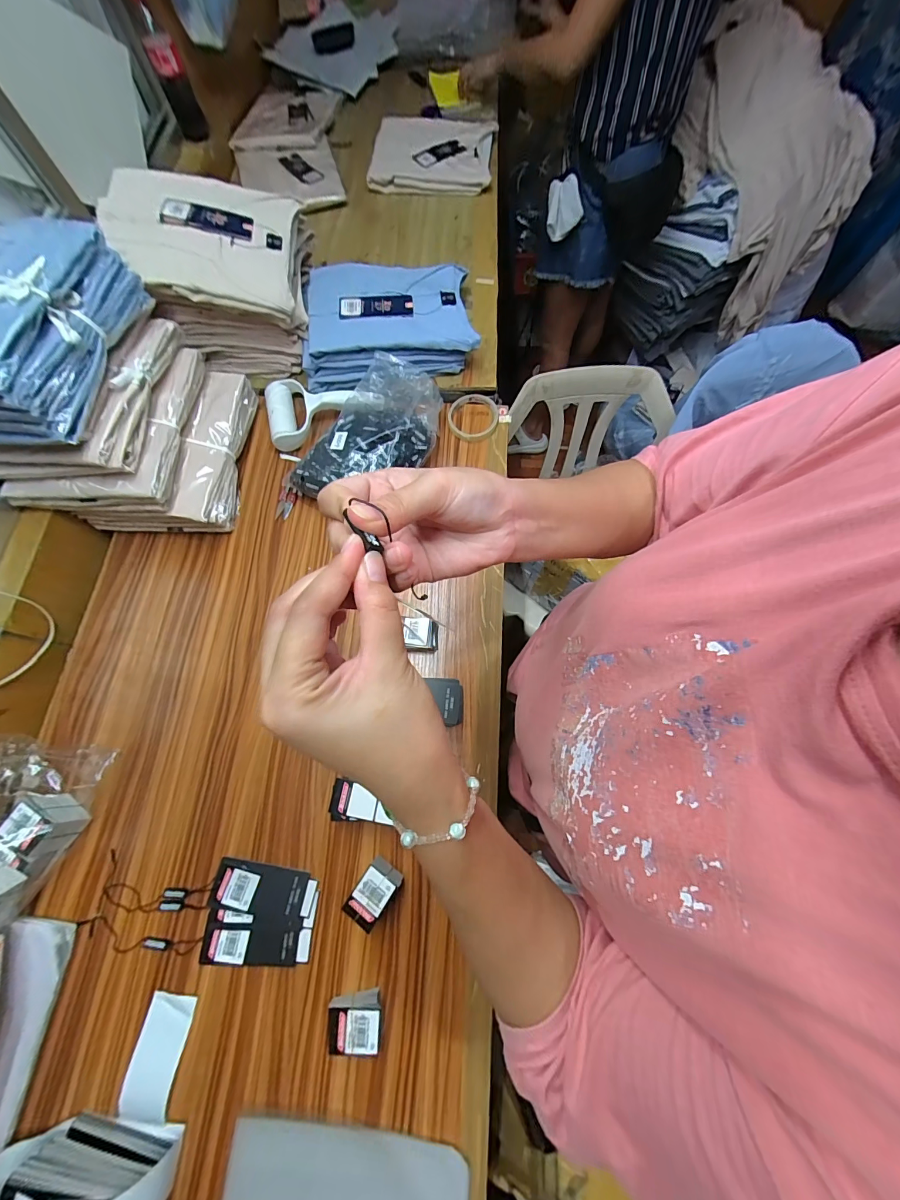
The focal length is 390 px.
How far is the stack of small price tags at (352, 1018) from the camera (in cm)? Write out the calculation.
Edge pixels: (359, 991), (359, 1057)
True size ≈ 6.9 cm
Size in pixels = 1057 − 991 = 66 px
Depth = focal length × true size ÷ size in pixels = 390 × 6.9 ÷ 66 = 40.8 cm
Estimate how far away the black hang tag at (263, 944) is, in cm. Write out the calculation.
Edge pixels: (202, 946), (310, 949)
True size ≈ 12.0 cm
Size in pixels = √((310 − 202)² + (949 − 946)²) = 108 px
Depth = focal length × true size ÷ size in pixels = 390 × 12.0 ÷ 108 = 43.3 cm
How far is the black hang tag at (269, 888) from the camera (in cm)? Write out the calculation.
Edge pixels: (213, 882), (313, 902)
True size ≈ 11.8 cm
Size in pixels = √((313 − 213)² + (902 − 882)²) = 102 px
Depth = focal length × true size ÷ size in pixels = 390 × 11.8 ÷ 102 = 45.1 cm
